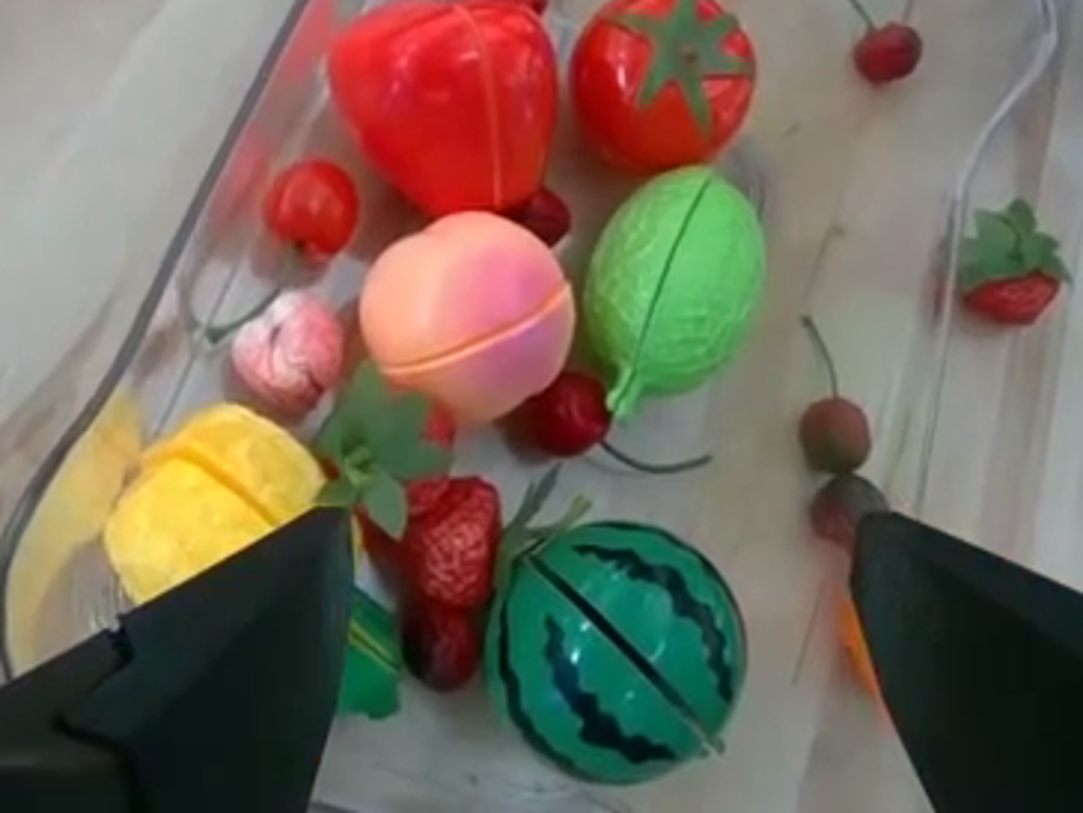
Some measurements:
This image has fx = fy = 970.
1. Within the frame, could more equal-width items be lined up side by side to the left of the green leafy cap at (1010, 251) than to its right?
yes
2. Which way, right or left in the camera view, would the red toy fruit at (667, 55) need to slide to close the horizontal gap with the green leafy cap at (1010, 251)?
right
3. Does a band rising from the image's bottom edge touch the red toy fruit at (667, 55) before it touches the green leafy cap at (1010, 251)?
no
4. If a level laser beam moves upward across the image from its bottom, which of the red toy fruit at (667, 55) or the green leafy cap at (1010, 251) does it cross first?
the green leafy cap
